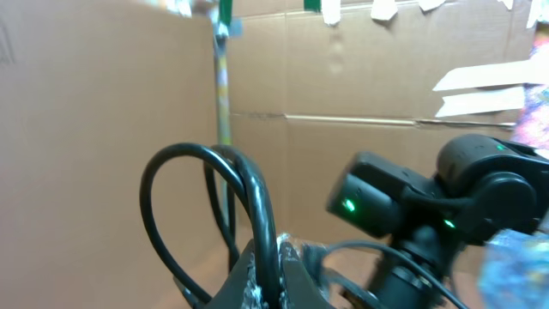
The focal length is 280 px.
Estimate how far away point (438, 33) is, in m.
0.676
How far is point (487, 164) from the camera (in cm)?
21.0
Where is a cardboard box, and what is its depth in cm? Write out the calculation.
Pixel: (334, 98)
Endpoints: (232, 122), (514, 120)
Apparent span = √((514 - 232)² + (122 - 120)²) = 282 px
Physical span ≈ 79.2 cm
Distance from the camera = focal length × physical span / apparent span = 280 × 79.2 / 282 = 78.6 cm
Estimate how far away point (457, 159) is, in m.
0.235
